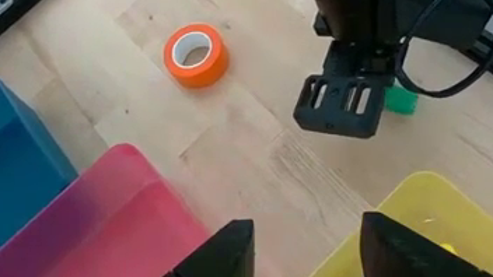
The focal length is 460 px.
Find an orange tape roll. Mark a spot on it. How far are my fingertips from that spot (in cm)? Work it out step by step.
Where the fingertips would meet: at (308, 232), depth ≈ 10.9 cm
Orange tape roll: at (196, 74), depth ≈ 44.3 cm
Ahead = object depth − fingertip depth = 44.3 − 10.9 = 33.4 cm
Right of the fingertips ≈ -7.6 cm
Down from the fingertips ≈ -9.7 cm
Straight-line distance = √(ahead² + right² + down²) = √(33.4² + (-7.6)² + (-9.7)²) = 35.6 cm
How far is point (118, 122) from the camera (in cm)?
47.3
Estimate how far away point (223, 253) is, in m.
0.081
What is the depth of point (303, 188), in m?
0.398
